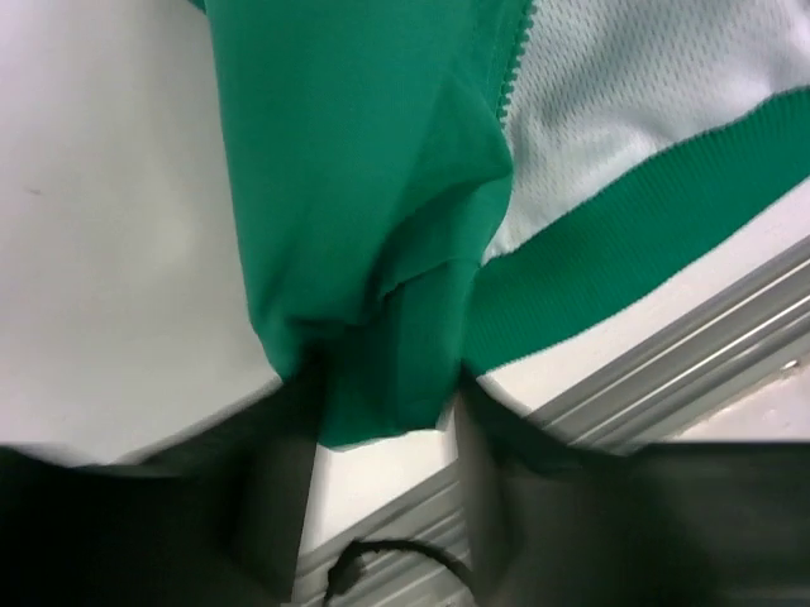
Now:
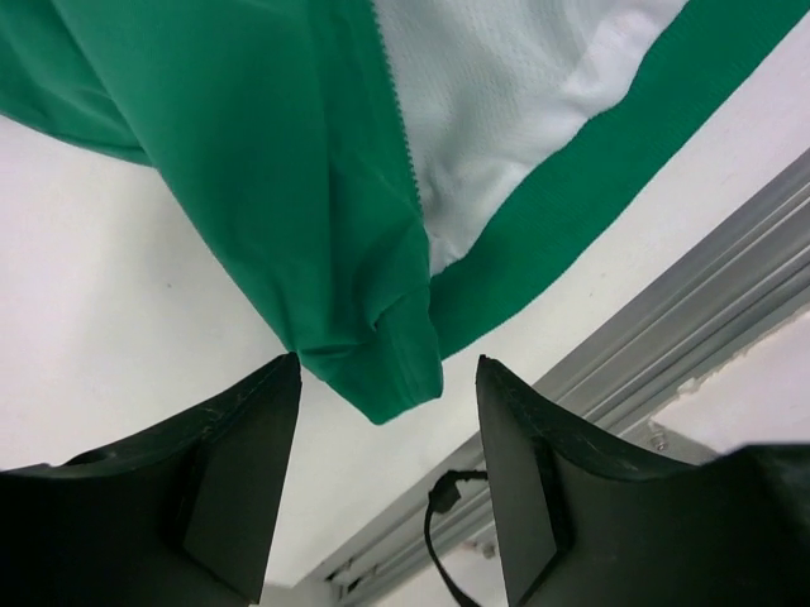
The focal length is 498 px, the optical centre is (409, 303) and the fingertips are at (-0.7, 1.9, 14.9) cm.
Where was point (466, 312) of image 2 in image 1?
[501, 325]
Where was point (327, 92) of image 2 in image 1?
out of view
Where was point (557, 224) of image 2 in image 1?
[664, 228]
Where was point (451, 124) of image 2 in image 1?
[585, 57]
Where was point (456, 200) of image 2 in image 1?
[547, 166]
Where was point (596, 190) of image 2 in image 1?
[725, 195]
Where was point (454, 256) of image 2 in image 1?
[502, 247]
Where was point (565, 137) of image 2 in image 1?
[735, 111]
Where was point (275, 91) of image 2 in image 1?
out of view
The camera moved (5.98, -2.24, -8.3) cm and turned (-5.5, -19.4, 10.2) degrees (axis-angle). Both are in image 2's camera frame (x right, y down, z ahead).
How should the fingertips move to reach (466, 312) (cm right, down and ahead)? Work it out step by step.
Match in image 1: (501, 325)
Lens distortion: small
Without the rotation = (501, 325) rotated by (5.5, 19.4, -10.2) degrees = (693, 241)
Disparity in x = 693 - 466 = 227 px
Pixels from centre = 693 - 409 = 284 px
Depth = (focal length × move right - pixels from centre × move ahead) / disparity = (498 × 5.98 - 284 × (-8.3)) / 227 = (2978.04 - (-2357.2)) / 227 = 5335.24 / 227 = 23.5 cm
Right of the camera = (x - centre x) × depth / focal length = (466 - 409) × 23.5 / 498 = 2.7 cm
Down from the camera = (y - centre y) × depth / focal length = (312 - 303) × 23.5 / 498 = 0.4 cm
From the fingertips = (right, down, depth) - fingertips = (2.7, 0.4, 23.5) - (-0.7, 1.9, 14.9) = (3.4, -1.5, 8.6) cm
Between the fingers? no
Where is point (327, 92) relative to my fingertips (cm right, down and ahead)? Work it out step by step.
Match in image 1: out of view, so can't triangulate
Estimated depth ≈ 17.1 cm
Right of the camera = (x - centre x) × depth / focal length = (327 - 409) × 17.1 / 498 = -2.8 cm
Down from the camera = (y - centre y) × depth / focal length = (92 - 303) × 17.1 / 498 = -7.2 cm
From the fingertips = (right, down, depth) - fingertips = (-2.8, -7.2, 17.1) - (-0.7, 1.9, 14.9) = (-2.1, -9.1, 2.2) cm
Between the fingers? no
